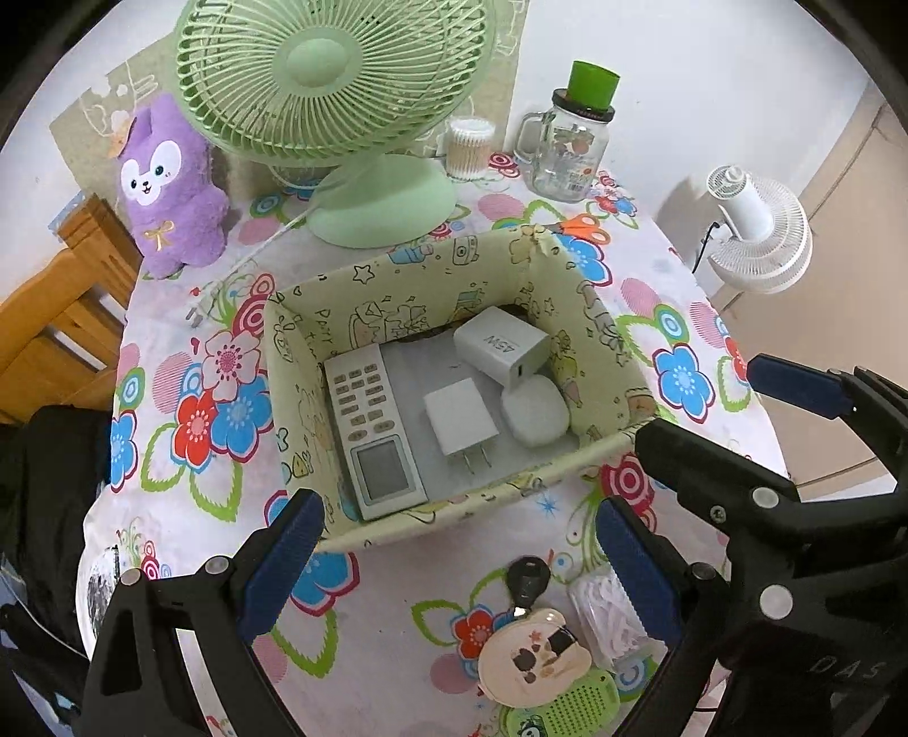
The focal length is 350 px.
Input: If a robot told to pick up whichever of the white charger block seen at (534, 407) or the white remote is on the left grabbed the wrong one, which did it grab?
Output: the white charger block
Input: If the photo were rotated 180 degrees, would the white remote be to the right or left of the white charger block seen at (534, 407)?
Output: right
